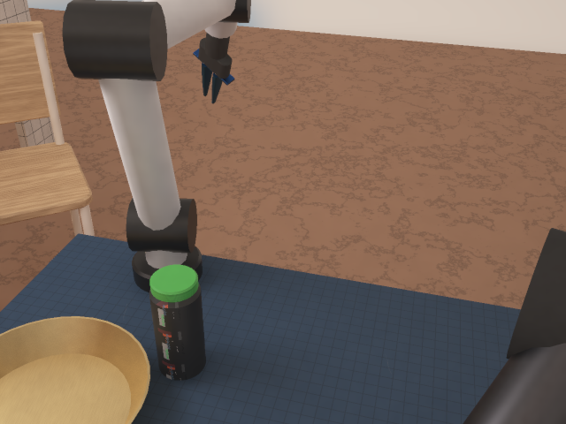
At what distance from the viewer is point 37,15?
202.94 inches

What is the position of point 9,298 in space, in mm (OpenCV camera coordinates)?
(-919, 290, 1930)

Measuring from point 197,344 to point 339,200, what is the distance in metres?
1.85

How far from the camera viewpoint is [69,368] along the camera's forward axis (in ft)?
2.41

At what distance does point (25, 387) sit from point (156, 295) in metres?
0.22

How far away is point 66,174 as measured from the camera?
1715mm

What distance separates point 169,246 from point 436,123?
8.843ft

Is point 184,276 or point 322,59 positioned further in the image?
point 322,59

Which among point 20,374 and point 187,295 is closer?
point 187,295

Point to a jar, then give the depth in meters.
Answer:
(178, 321), 0.669 meters

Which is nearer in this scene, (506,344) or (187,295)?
(187,295)

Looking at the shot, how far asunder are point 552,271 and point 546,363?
0.162 ft

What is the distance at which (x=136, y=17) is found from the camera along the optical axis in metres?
0.58

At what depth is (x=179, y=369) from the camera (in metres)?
0.71

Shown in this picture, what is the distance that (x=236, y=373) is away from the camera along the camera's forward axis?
74.0 centimetres

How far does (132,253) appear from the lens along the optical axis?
0.95m

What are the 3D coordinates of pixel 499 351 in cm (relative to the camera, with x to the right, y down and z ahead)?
(29.4, 19.0, 78.2)

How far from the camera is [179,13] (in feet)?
2.32
